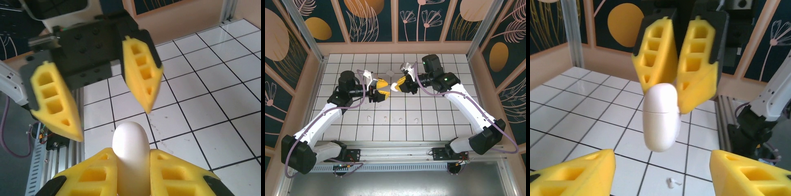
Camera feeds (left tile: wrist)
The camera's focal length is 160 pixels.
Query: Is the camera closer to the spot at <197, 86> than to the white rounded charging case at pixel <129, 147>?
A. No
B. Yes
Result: A.
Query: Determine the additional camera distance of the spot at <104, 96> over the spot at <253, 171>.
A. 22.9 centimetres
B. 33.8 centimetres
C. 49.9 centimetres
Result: A.
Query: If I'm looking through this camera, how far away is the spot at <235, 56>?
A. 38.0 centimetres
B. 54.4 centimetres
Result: B.
